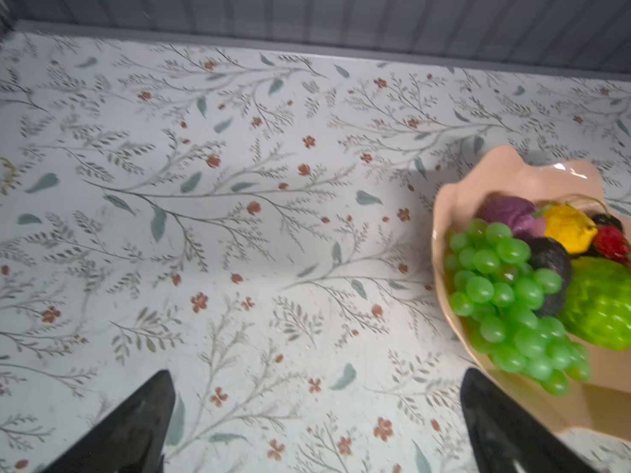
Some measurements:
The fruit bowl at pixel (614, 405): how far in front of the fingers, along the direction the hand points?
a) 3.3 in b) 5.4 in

a

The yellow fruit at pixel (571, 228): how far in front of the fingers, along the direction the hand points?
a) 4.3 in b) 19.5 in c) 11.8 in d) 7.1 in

d

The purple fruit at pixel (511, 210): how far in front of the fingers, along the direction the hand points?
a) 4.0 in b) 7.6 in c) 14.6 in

b

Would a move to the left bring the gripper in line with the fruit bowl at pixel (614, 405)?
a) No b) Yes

a

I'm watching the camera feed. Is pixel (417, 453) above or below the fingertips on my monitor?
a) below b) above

a

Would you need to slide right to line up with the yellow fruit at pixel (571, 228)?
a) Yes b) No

a

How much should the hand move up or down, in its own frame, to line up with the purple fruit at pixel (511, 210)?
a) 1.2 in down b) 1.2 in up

a

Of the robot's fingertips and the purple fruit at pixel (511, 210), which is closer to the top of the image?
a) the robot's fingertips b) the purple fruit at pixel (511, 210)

b

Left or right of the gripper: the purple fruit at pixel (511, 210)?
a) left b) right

b

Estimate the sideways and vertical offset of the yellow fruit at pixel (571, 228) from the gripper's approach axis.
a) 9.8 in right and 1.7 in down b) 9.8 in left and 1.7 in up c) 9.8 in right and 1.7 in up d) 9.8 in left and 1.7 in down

a

